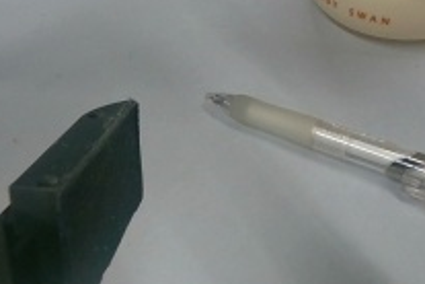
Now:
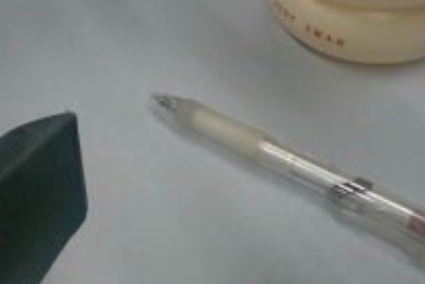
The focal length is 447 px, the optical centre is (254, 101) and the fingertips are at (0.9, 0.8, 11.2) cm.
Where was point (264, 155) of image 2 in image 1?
[318, 140]
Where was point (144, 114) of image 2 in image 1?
[201, 114]
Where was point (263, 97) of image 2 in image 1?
[314, 86]
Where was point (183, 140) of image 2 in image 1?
[239, 135]
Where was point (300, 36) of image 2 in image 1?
[345, 21]
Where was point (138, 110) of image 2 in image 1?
[194, 111]
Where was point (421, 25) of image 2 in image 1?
out of view
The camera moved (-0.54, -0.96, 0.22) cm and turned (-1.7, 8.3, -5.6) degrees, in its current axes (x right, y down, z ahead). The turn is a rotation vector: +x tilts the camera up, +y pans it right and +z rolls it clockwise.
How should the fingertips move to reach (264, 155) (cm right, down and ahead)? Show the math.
Match in image 1: (318, 140)
Lens distortion: small
Without the rotation = (318, 140) rotated by (1.7, -8.3, 5.6) degrees = (249, 129)
Parallax in y = 129 - 155 = -26 px
Pixels from centre = 129 - 101 = 28 px
Depth = (focal length * move down - pixels from centre * move ahead) / parallax = (447 * (-0.96) - 28 * 0.22) / (-26) = (-429.12 - 6.16) / (-26) = -435.28 / (-26) = 16.7 cm
Right of the camera = (x - centre x) * depth / focal length = (264 - 254) * 16.7 / 447 = 0.4 cm
Down from the camera = (y - centre y) * depth / focal length = (155 - 101) * 16.7 / 447 = 2.0 cm
Offset = (right, down, depth) - fingertips = (0.4, 2.0, 16.7) - (0.9, 0.8, 11.2) = (-0.5, 1.2, 5.5) cm
Would closing now pinch that exact spot? no
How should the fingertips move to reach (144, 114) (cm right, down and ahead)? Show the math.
Match in image 1: (201, 114)
Lens distortion: small
Without the rotation = (201, 114) rotated by (1.7, -8.3, 5.6) degrees = (133, 92)
Parallax in y = 92 - 114 = -22 px
Pixels from centre = 92 - 101 = -9 px
Depth = (focal length * move down - pixels from centre * move ahead) / parallax = (447 * (-0.96) - (-9) * 0.22) / (-22) = (-429.12 - (-1.98)) / (-22) = -427.14 / (-22) = 19.4 cm
Right of the camera = (x - centre x) * depth / focal length = (144 - 254) * 19.4 / 447 = -4.8 cm
Down from the camera = (y - centre y) * depth / focal length = (114 - 101) * 19.4 / 447 = 0.6 cm
Offset = (right, down, depth) - fingertips = (-4.8, 0.6, 19.4) - (0.9, 0.8, 11.2) = (-5.7, -0.2, 8.2) cm
Would closing now pinch that exact spot? no
